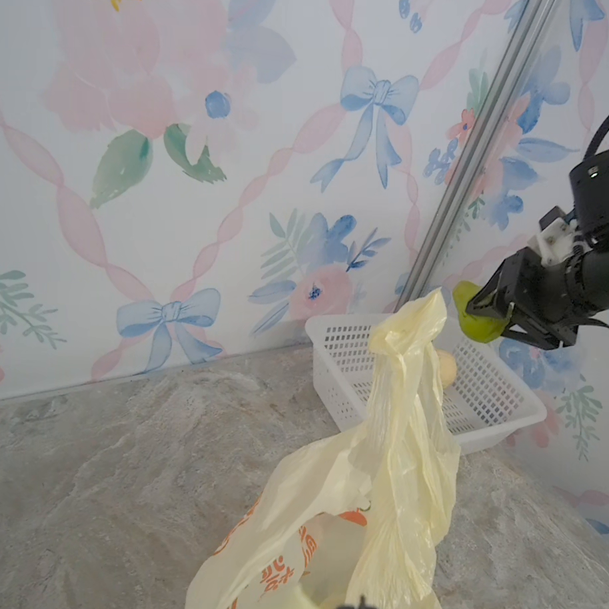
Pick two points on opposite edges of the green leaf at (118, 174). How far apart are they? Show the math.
Real size ≈ 8.1 cm
Opposite edges: (103, 203), (141, 134)
Size in pixels = √((141 - 103)² + (203 - 134)²) = 79 px
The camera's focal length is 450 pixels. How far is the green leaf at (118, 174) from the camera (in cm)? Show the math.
Distance from the camera = focal length · real size / size in pixels = 450 · 8.1 / 79 = 46.1 cm
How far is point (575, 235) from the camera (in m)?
0.466
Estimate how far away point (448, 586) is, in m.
0.539
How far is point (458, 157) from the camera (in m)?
0.808
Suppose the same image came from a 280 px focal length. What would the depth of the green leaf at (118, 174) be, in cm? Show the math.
Distance from the camera = focal length · real size / size in pixels = 280 · 8.1 / 79 = 28.7 cm
